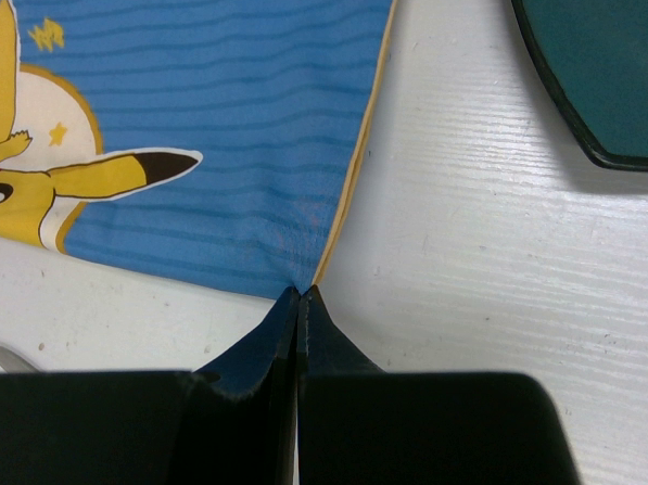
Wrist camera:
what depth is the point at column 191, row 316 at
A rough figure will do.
I'd say 9 inches.

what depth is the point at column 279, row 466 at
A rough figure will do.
I'd say 3 inches.

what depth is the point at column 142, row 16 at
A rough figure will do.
I'd say 9 inches.

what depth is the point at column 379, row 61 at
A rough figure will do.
I'd say 7 inches.

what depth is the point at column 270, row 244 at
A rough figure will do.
I'd say 8 inches.

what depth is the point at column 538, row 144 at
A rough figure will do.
I'd say 7 inches.

